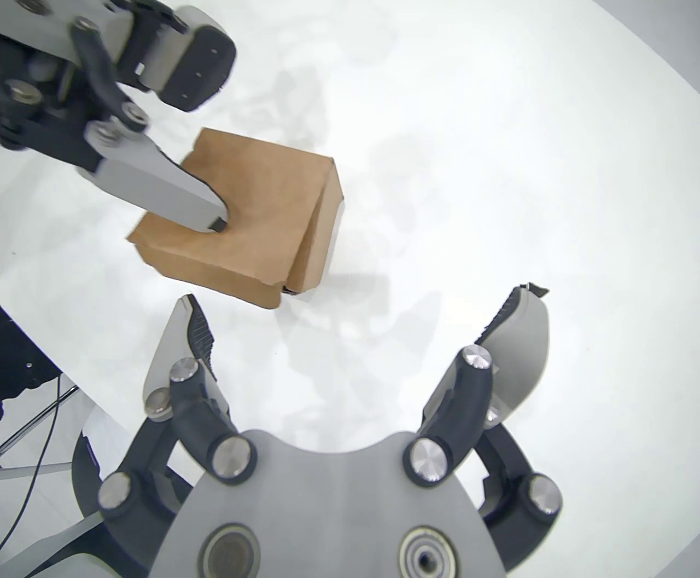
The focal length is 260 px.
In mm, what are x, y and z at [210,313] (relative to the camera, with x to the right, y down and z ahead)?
(-117, 30, 249)

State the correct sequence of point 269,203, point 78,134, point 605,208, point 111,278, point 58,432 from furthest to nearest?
1. point 58,432
2. point 111,278
3. point 605,208
4. point 269,203
5. point 78,134

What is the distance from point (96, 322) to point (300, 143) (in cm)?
27.1

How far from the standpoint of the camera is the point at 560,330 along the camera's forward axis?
0.214m

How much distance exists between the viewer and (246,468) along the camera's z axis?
2.19 inches

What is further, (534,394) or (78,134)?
(534,394)

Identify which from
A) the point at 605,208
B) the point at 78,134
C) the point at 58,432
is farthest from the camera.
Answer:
the point at 58,432

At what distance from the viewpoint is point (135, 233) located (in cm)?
12.9

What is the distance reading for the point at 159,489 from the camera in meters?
0.068

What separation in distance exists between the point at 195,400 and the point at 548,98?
1.026ft

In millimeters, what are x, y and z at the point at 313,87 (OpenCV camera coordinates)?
(-18, -168, 222)

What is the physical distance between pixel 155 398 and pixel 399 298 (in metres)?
0.187

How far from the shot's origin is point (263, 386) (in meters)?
0.248

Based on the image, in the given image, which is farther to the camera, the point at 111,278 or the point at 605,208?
the point at 111,278

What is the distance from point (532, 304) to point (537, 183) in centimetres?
18.8

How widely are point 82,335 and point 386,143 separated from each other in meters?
0.356

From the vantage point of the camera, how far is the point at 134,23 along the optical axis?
0.375 ft

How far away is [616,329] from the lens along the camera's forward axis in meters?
0.207

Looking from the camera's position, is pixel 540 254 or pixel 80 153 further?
pixel 540 254

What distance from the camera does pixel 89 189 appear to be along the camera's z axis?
0.254m

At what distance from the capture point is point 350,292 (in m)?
0.233

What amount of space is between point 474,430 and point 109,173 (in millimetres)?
140

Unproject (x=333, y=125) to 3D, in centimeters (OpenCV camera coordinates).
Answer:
(-0.1, -13.4, 22.3)
